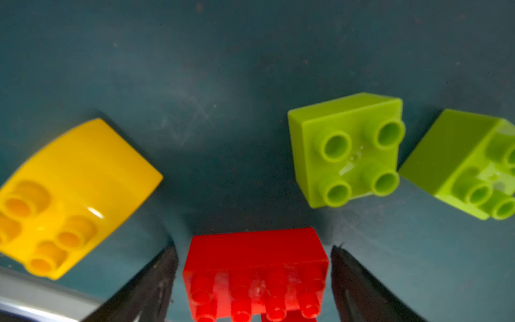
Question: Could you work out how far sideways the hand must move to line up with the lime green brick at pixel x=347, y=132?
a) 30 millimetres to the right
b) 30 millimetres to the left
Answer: a

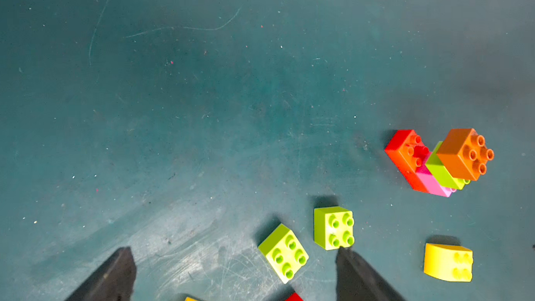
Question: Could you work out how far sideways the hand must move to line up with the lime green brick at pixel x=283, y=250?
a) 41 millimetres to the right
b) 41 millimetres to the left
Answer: a

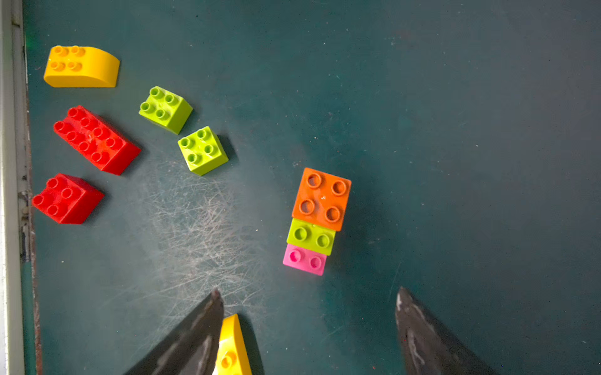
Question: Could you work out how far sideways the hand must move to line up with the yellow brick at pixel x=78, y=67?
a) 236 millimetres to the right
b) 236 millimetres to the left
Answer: b

